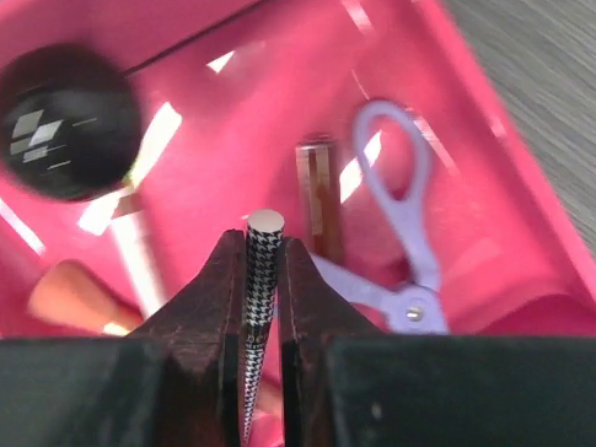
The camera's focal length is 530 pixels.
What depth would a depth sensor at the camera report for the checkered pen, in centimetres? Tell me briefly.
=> That's 12.4 centimetres.
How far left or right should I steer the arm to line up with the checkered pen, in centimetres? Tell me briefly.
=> Maybe 0.1 centimetres left.
